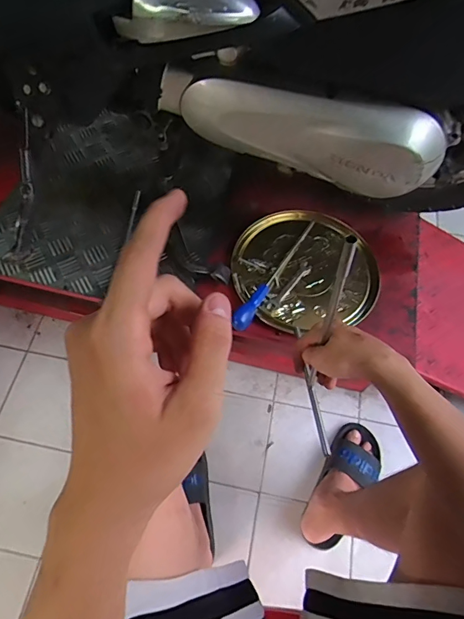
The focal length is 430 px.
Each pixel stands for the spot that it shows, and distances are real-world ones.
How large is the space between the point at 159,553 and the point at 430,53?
619 mm

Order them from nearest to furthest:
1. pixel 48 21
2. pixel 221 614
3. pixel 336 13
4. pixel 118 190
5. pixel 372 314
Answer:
pixel 336 13 < pixel 221 614 < pixel 48 21 < pixel 372 314 < pixel 118 190

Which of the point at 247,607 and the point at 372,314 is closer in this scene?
the point at 247,607

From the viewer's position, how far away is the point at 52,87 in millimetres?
537

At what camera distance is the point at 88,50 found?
47.8 cm

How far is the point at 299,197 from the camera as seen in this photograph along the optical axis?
843 millimetres

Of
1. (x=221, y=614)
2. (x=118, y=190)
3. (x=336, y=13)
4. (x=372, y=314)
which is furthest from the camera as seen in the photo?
(x=118, y=190)

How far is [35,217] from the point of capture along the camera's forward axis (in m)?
0.80

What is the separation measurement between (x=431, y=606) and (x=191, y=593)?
220 mm

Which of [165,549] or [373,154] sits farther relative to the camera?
[373,154]

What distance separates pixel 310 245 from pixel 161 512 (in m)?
0.54

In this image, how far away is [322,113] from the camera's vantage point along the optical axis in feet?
1.70

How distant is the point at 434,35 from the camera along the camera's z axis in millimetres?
497

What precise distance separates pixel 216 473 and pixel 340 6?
0.82 metres

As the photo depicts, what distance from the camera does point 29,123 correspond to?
55.6 cm

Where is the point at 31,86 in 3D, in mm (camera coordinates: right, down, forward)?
(-254, -283, 543)

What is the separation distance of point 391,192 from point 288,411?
57.2cm

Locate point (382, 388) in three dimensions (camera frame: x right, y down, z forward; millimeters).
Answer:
(160, 84, 456)

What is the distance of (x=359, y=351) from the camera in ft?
1.50

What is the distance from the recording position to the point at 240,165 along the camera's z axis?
850 mm

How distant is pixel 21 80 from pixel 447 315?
2.978ft

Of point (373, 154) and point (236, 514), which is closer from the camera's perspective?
point (373, 154)

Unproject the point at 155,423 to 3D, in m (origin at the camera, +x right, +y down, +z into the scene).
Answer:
(-0.033, 0.050, 0.188)
